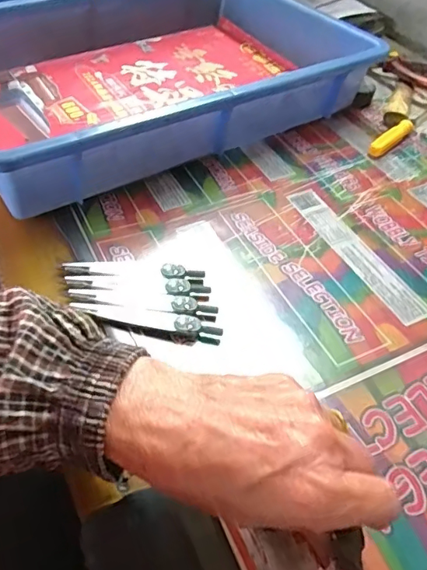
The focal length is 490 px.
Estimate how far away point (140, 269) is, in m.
0.378
